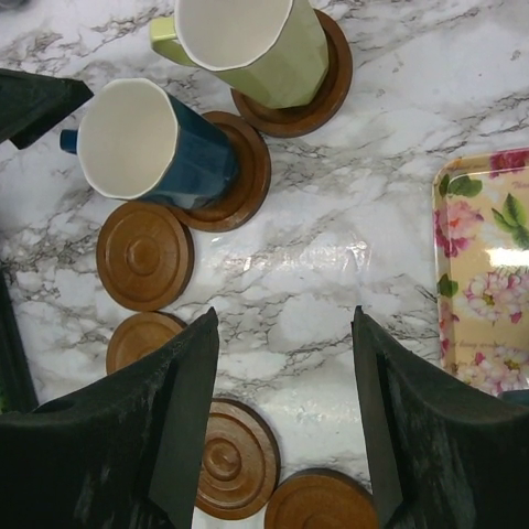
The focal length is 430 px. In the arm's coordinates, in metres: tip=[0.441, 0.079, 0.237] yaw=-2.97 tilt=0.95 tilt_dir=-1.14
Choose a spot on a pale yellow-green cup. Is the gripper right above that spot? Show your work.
Pale yellow-green cup: pixel (263, 46)
Where the gripper would land: (384, 299)
Gap right in the image ≈ -0.051 m
Gap up in the image ≈ 0.158 m
Image right, in the arm's axes = (cos(yaw), sin(yaw)) = (cos(-2.97), sin(-2.97)) = (-0.985, -0.171)
Image up, in the arm's axes = (-sin(yaw), cos(yaw)) = (0.171, -0.985)
Move = gap right * image right + gap up * image up = -0.051 * (-0.985, -0.171) + 0.158 * (0.171, -0.985) = (0.077, -0.147) m
Goal = tip + move = (0.441, 0.079) + (0.077, -0.147) = (0.518, -0.068) m
Distance to move = sqrt(0.077^2 + (-0.147)^2) = 0.166 m
Lined up (within 0.02 m)? 0.166 >= 0.02, so no
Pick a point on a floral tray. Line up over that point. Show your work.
Floral tray: pixel (521, 215)
Where the gripper would land: (384, 299)
Gap right in the image ≈ 0.103 m
Gap up in the image ≈ 0.062 m
Image right, in the arm's axes = (cos(yaw), sin(yaw)) = (cos(-2.97), sin(-2.97)) = (-0.985, -0.171)
Image up, in the arm's axes = (-sin(yaw), cos(yaw)) = (0.171, -0.985)
Move = gap right * image right + gap up * image up = 0.103 * (-0.985, -0.171) + 0.062 * (0.171, -0.985) = (-0.091, -0.079) m
Goal = tip + move = (0.441, 0.079) + (-0.091, -0.079) = (0.350, 0.000) m
Distance to move = sqrt((-0.091)^2 + (-0.079)^2) = 0.121 m
Lined up already (within 0.02 m)? 0.121 >= 0.02, so no
